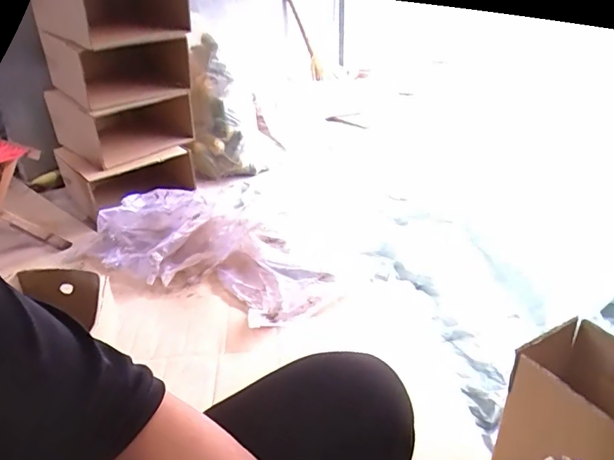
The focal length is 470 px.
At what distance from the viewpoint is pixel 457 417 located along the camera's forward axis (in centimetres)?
88.2

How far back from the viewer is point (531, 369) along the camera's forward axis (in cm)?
63.3

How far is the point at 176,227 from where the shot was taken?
1.37 m

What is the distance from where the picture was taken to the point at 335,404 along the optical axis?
40.0 cm

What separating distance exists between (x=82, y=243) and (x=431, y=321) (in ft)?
3.48

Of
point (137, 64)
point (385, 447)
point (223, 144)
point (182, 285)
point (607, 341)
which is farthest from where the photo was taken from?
point (223, 144)

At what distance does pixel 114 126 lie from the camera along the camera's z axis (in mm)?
1600

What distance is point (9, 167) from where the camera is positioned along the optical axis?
4.453 feet

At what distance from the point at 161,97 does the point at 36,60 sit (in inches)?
18.48

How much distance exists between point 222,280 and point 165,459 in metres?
0.96

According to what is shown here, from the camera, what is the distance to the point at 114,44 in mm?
1508

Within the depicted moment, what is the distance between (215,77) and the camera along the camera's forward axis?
6.064 feet

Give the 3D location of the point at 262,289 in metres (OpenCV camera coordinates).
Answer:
(-0.112, 0.150, 1.180)

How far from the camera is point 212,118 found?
1.88 meters

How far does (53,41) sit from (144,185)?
561 millimetres

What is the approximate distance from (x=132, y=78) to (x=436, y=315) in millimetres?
1212

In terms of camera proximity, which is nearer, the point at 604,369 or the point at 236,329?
the point at 604,369

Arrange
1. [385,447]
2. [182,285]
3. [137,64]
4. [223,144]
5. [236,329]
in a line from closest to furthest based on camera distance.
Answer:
[385,447] < [236,329] < [182,285] < [137,64] < [223,144]

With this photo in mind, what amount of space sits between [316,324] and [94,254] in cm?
69.9

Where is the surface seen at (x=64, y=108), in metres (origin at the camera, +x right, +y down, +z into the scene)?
(-0.843, -0.424, 1.619)

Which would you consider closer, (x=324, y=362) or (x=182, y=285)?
(x=324, y=362)

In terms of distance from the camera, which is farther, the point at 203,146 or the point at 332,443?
the point at 203,146

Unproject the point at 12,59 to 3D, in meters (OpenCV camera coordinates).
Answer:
(-1.045, -0.607, 1.654)
